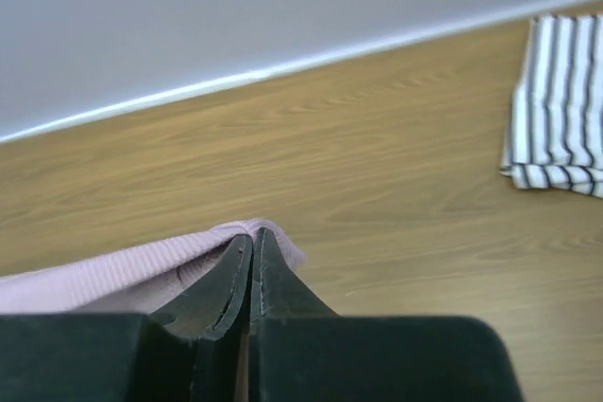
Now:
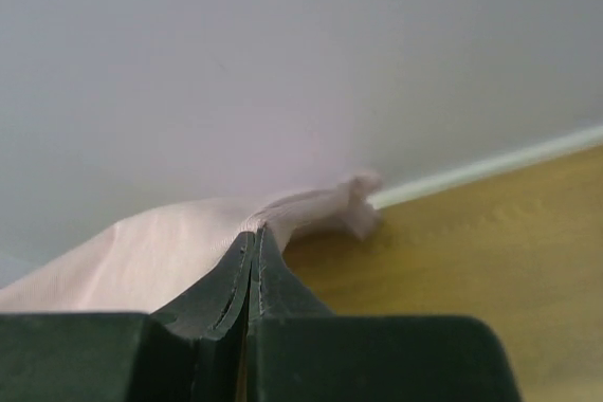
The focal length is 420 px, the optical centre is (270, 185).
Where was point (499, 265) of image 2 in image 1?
[401, 116]
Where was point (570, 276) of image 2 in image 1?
[461, 125]
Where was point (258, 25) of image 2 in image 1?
out of view
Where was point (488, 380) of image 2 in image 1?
on the gripper
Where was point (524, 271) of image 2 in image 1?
[422, 121]
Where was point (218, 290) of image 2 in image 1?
on the gripper
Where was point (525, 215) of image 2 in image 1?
[429, 73]
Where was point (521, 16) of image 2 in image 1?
out of view
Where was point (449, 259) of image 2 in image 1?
[355, 112]
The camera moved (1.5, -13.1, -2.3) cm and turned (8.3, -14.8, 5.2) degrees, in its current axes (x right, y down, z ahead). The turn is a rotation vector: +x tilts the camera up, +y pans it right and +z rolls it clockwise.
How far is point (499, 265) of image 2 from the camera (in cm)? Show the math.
Same point in image 1: (401, 116)
Lens distortion: small
Without the rotation = (401, 116) rotated by (-8.3, 14.8, -5.2) degrees = (525, 155)
Shift in y = 155 - 265 = -110 px
Pixels from centre = 155 - 185 = -30 px
Depth = (focal length · move down - pixels from centre · move ahead) / shift = (420 · (-13.1) - (-30) · (-2.3)) / (-110) = (-5502 - 69) / (-110) = -5571 / (-110) = 50.6 cm
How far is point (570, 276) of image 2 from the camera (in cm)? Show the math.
Same point in image 1: (461, 125)
Lens distortion: small
Without the rotation = (461, 125) rotated by (-8.3, 14.8, -5.2) degrees = (604, 156)
Shift in y = 156 - 276 = -120 px
Pixels from centre = 156 - 185 = -29 px
Depth = (focal length · move down - pixels from centre · move ahead) / shift = (420 · (-13.1) - (-29) · (-2.3)) / (-120) = (-5502 - 66.7) / (-120) = -5568.7 / (-120) = 46.4 cm
